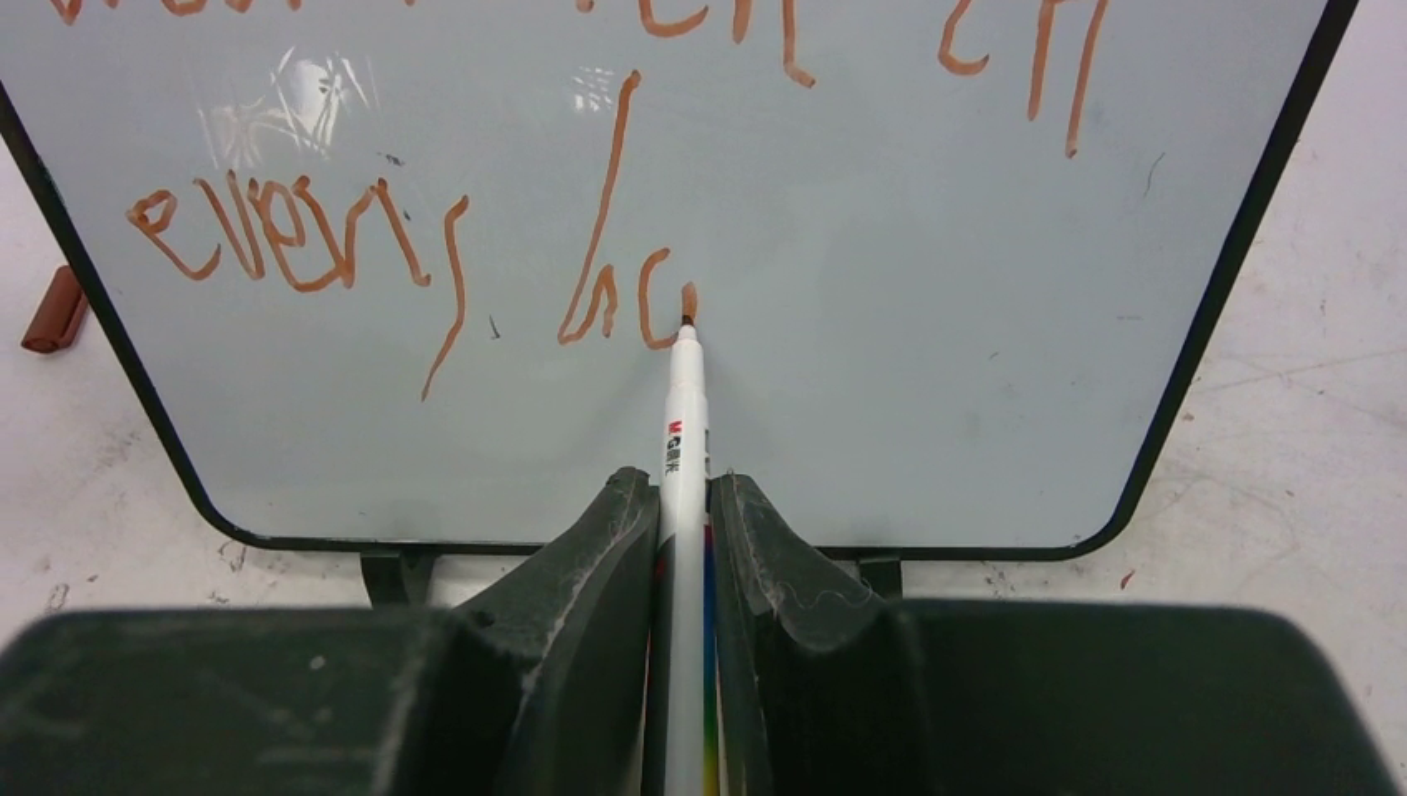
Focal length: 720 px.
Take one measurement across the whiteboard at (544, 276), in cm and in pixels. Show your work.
True size ≈ 28.5 cm
Opposite edges: (87, 276), (1212, 276)
Size in pixels = 1212 − 87 = 1125 px
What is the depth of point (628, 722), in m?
0.081
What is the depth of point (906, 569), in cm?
25.1
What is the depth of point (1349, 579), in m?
0.251
